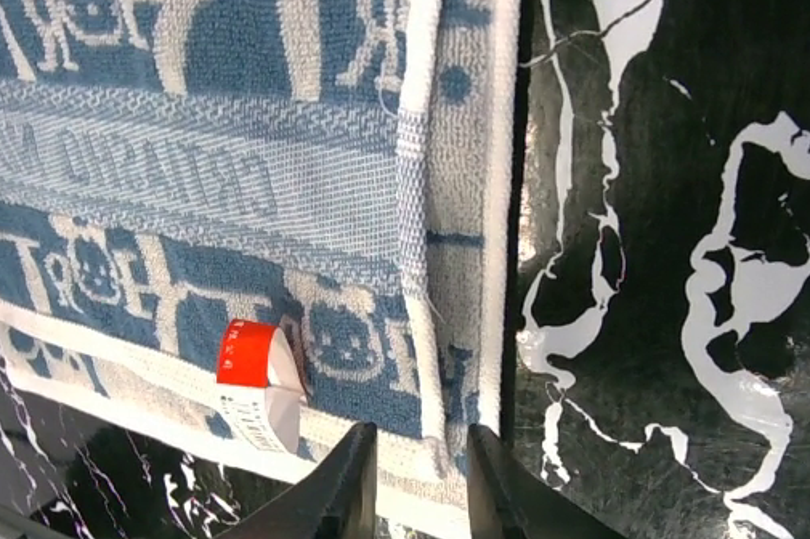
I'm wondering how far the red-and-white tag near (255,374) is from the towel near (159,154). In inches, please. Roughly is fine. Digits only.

3

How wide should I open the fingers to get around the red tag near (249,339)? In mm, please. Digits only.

15

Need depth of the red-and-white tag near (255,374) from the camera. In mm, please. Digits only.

176

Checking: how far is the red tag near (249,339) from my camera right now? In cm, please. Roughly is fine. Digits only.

18

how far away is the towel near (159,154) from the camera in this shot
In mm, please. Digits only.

183

